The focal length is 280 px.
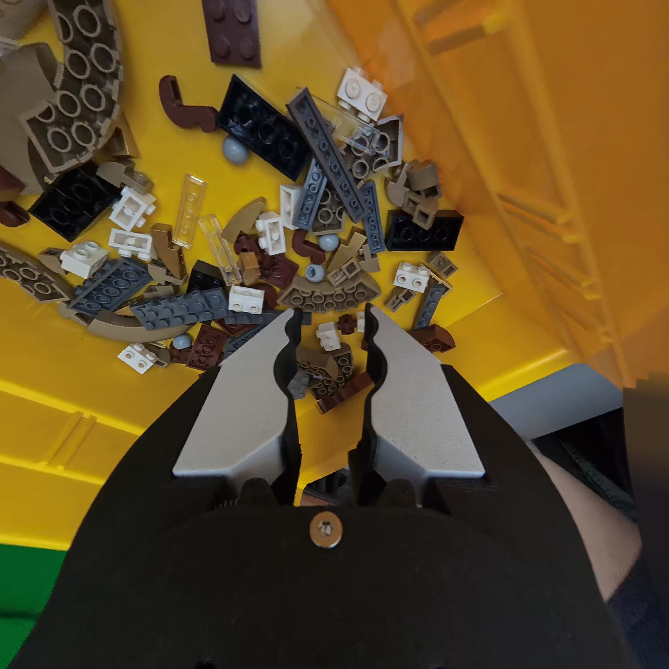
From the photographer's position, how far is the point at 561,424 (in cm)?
27.8

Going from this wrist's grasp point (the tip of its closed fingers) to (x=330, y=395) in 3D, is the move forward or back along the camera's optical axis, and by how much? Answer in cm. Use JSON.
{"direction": "forward", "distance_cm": 5.0}

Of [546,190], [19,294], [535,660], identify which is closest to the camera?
[535,660]

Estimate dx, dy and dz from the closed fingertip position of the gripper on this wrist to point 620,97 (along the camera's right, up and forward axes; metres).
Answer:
(0.038, 0.017, -0.116)

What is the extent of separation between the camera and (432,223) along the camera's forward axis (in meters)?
0.129

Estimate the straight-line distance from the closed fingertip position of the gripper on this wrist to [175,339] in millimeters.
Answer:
95

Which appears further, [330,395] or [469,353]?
[330,395]

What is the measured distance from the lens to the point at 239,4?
0.084 metres

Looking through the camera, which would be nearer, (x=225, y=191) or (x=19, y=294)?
(x=225, y=191)

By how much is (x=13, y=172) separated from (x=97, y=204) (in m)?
0.025

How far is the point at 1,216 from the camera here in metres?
0.115

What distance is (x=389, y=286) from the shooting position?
158 mm

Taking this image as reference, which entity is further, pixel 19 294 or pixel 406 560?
pixel 19 294

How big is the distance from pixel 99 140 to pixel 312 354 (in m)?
0.129

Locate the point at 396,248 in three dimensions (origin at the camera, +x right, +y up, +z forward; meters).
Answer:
(0.029, 0.041, 0.133)

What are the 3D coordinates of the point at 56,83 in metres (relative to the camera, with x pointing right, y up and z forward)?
(-0.084, 0.076, 0.085)

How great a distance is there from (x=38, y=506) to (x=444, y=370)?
0.554 feet

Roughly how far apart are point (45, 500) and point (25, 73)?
155 mm

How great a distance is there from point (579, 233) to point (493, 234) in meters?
0.049

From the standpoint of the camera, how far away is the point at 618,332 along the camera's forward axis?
8.3cm

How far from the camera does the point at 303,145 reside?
106mm

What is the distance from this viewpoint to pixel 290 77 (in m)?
0.098

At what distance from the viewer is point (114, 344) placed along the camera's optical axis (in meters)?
0.163

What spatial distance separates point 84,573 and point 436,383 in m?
0.088

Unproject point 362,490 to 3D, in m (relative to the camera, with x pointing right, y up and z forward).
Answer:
(0.016, -0.091, 0.163)

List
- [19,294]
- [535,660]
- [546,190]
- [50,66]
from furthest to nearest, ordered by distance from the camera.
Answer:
[19,294]
[50,66]
[546,190]
[535,660]

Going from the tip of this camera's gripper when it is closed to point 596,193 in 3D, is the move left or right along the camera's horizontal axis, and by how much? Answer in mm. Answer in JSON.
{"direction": "right", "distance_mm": 49}
